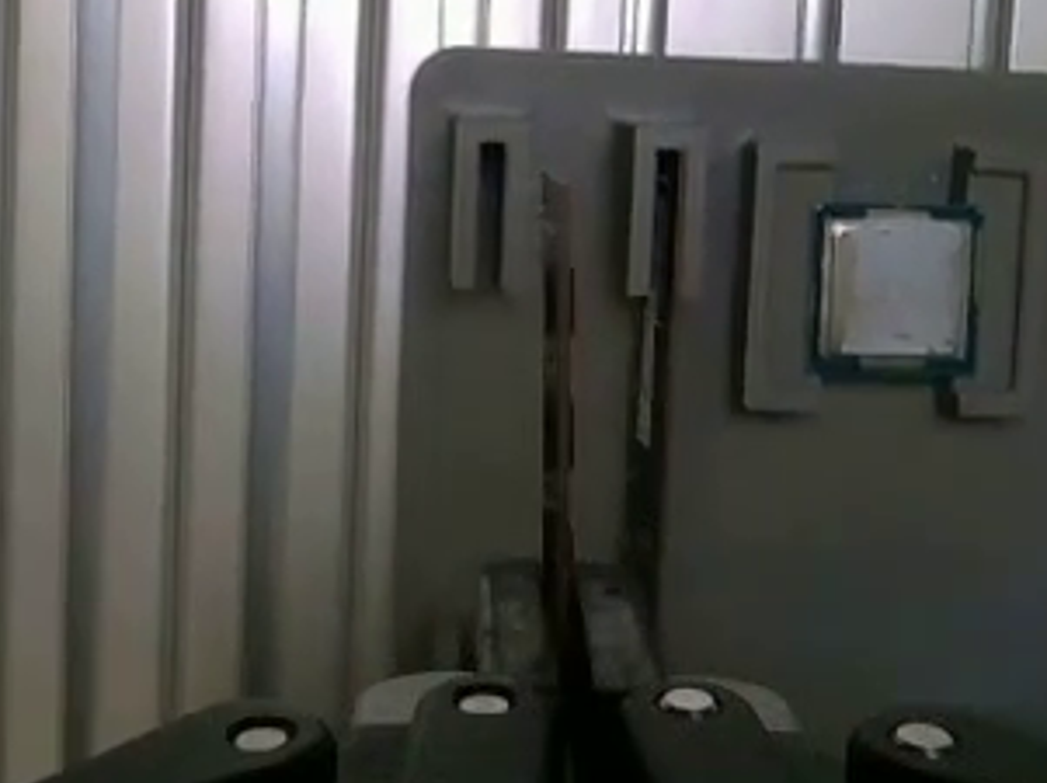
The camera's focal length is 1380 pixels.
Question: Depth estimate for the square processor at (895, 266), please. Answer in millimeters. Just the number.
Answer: 290

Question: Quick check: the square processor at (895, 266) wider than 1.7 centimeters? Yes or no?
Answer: yes

